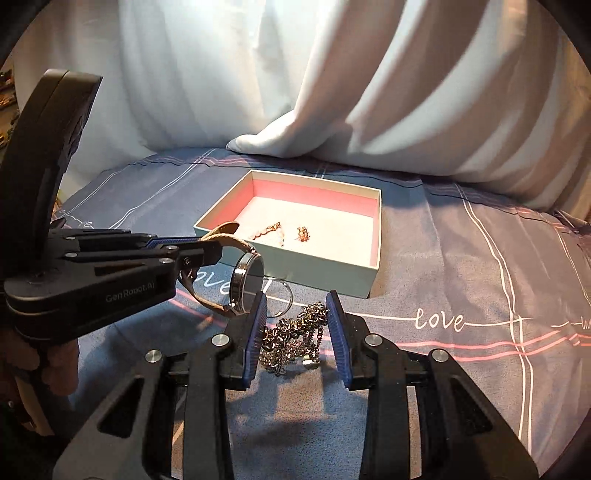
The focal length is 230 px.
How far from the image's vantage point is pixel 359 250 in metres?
0.279

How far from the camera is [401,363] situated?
0.207 feet

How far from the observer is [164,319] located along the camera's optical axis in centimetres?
19.4

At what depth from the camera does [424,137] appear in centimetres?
30.2

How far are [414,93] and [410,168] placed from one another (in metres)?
0.156

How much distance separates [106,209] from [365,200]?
51.7cm

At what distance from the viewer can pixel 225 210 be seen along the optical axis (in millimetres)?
295

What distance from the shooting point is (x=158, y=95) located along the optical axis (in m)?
0.408

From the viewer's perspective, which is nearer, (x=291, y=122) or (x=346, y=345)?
(x=346, y=345)

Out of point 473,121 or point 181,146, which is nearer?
point 473,121

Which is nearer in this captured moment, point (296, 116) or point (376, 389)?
point (376, 389)

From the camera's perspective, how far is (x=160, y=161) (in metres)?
0.553

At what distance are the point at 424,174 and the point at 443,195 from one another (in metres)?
0.063

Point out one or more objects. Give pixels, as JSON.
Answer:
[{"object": "bunched silver chain", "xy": [296, 336]}, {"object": "thin silver hoop", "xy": [284, 299]}]

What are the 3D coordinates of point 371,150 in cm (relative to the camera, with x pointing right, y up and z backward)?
(13.1, 15.0, -35.3)

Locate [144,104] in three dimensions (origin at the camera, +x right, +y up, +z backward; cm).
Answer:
(-40.7, 36.4, -43.3)

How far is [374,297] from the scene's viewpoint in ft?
0.731

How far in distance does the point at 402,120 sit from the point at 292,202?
22.9 centimetres
